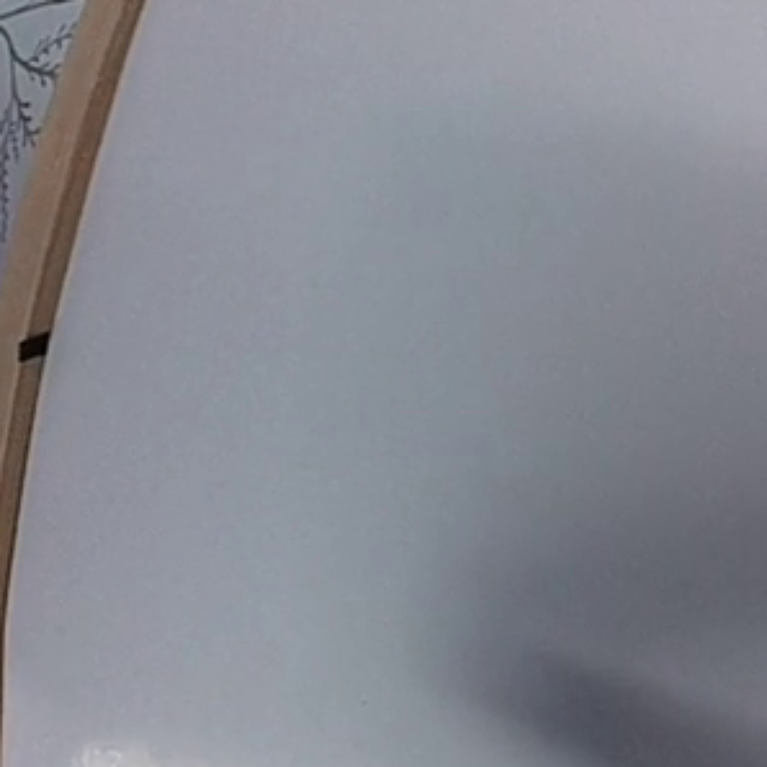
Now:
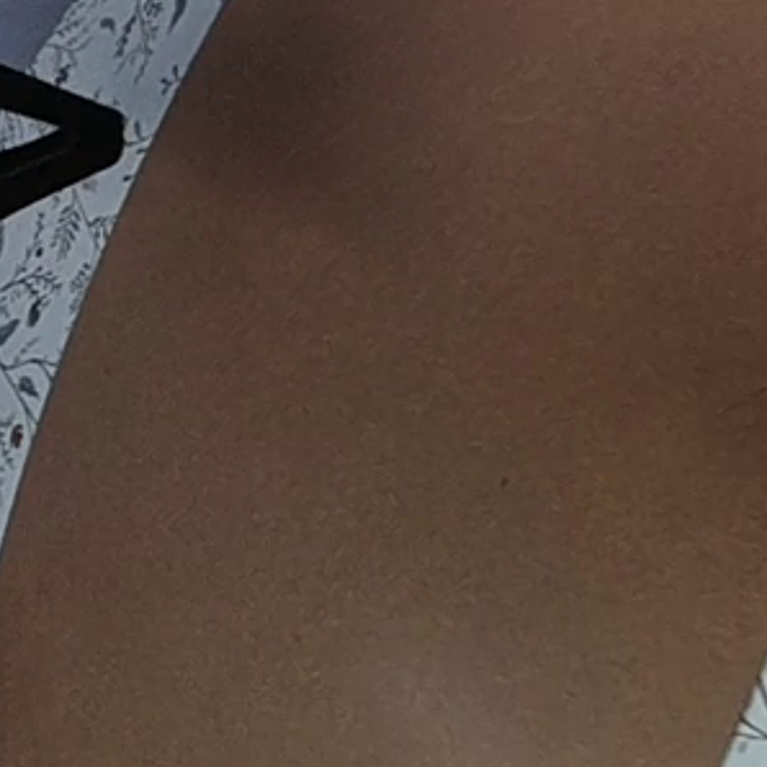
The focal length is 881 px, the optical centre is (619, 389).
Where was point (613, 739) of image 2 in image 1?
out of view
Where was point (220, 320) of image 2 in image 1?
out of view
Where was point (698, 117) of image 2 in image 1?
out of view
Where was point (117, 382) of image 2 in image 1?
out of view
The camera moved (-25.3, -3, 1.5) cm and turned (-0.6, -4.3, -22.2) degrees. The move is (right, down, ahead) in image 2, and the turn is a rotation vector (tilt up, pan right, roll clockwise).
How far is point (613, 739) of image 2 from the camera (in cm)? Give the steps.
Same point in image 1: out of view, so can't triangulate
Depth by eye ≈ 20.0 cm
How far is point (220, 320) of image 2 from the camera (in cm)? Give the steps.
Same point in image 1: out of view, so can't triangulate
Depth by eye ≈ 28.1 cm
